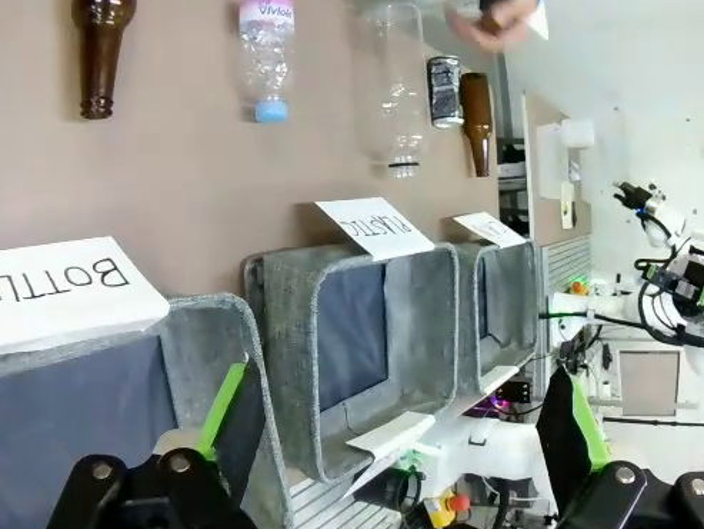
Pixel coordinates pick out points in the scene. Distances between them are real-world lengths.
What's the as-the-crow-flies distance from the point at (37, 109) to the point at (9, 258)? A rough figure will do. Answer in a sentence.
I get 125 mm.
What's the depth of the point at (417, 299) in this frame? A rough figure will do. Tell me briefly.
Depth: 742 mm.
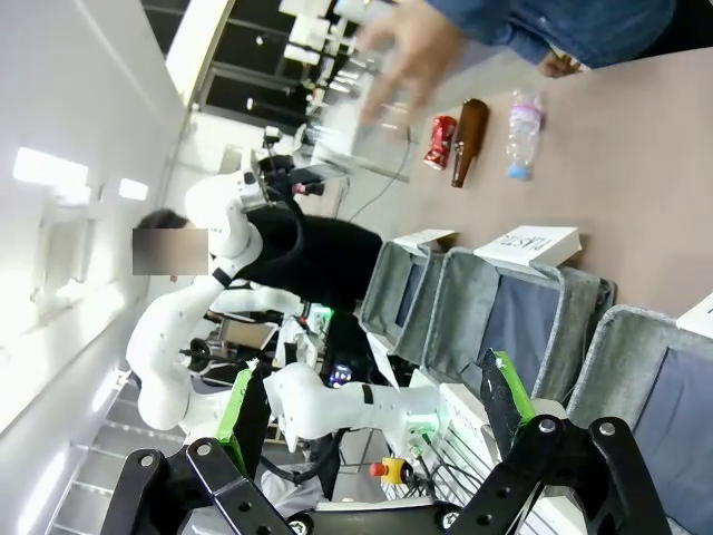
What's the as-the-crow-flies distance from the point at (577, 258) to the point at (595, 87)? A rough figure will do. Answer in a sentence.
I get 260 mm.
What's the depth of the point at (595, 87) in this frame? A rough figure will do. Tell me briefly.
Depth: 480 mm.
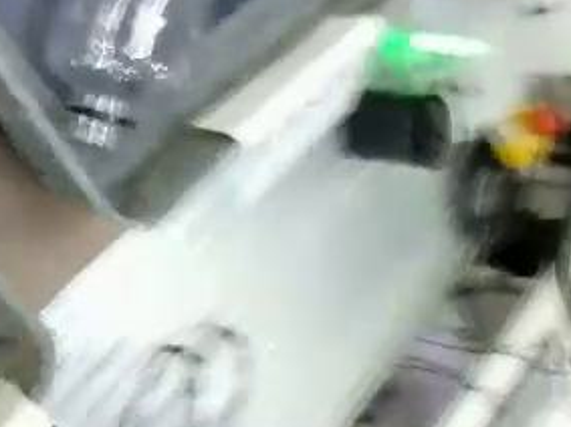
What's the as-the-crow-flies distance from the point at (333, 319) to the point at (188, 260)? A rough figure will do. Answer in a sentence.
I get 220 mm.
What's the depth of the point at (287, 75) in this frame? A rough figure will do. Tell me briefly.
Depth: 461 mm.
